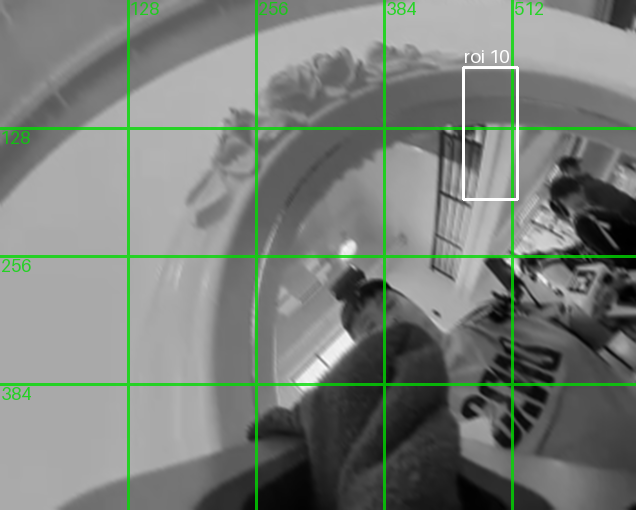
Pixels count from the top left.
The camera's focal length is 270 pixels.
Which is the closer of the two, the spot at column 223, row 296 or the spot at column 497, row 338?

the spot at column 223, row 296

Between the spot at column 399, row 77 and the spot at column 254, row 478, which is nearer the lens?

the spot at column 254, row 478

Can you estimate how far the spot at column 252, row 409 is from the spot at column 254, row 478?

0.048 meters

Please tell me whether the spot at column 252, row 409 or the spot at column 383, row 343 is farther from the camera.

the spot at column 252, row 409

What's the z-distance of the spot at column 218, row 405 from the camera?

0.097 meters

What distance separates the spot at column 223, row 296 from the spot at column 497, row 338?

0.579 meters

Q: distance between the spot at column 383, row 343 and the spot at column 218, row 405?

0.069 meters

